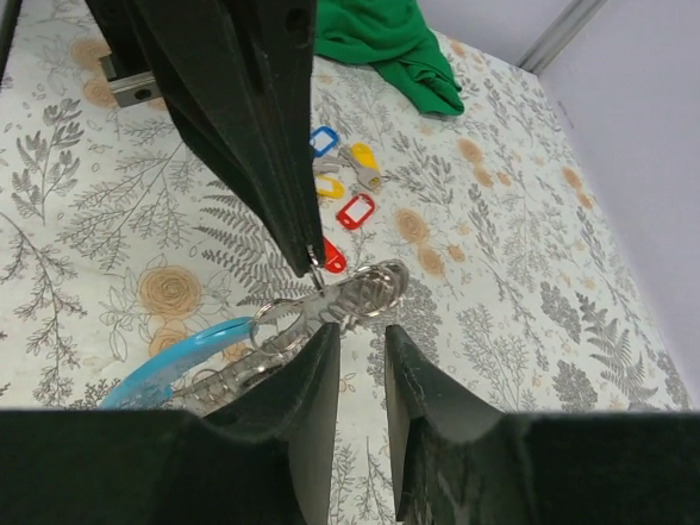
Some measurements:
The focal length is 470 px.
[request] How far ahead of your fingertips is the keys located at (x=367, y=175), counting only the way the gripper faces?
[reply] 11.4 inches
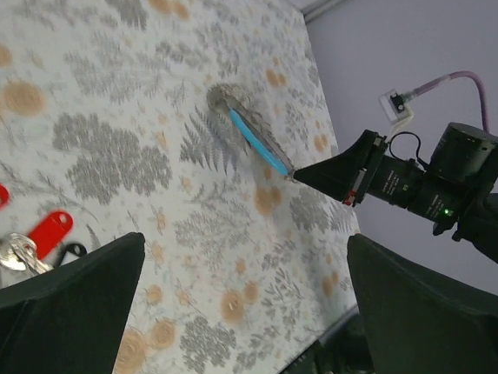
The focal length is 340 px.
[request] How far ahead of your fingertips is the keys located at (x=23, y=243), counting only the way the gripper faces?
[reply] 2.2 inches
